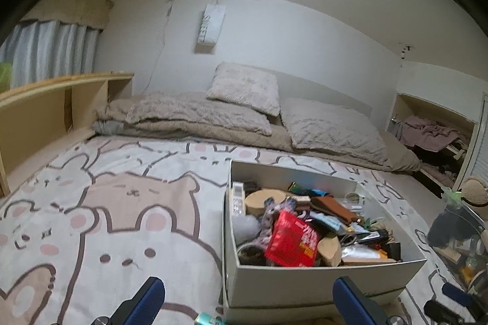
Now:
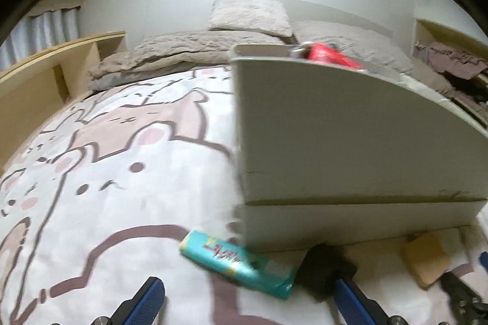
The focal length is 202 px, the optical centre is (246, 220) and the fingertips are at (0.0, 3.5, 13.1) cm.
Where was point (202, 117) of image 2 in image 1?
[196, 212]
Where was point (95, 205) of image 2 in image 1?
[122, 278]
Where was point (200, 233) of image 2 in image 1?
[206, 315]
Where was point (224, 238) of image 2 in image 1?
[214, 317]
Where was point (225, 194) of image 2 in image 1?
[214, 289]
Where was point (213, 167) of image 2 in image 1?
[205, 266]
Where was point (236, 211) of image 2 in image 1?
[220, 300]
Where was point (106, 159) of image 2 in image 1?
[121, 234]
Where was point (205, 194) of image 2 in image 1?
[201, 288]
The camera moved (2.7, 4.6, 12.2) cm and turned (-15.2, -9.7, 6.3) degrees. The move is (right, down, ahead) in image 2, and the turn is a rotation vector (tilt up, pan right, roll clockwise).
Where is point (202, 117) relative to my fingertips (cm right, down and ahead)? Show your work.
Same point in image 1: (196, 212)
Lens distortion: too large to triangulate
Depth ≈ 28.9 cm
Right of the camera ≈ -7.2 cm
Down from the camera ≈ -16.7 cm
From the fingertips = (right, down, depth) − fingertips = (-7.2, -16.7, 28.9) − (0.0, 3.5, 13.1) = (-7.2, -20.2, 15.8) cm
Between the fingers? no
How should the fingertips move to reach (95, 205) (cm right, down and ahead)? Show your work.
Same point in image 1: (122, 278)
Lens distortion: too large to triangulate
Depth ≈ 16.8 cm
Right of the camera ≈ -16.0 cm
Down from the camera ≈ -1.7 cm
From the fingertips = (right, down, depth) − fingertips = (-16.0, -1.7, 16.8) − (0.0, 3.5, 13.1) = (-16.0, -5.2, 3.7) cm
Between the fingers? no
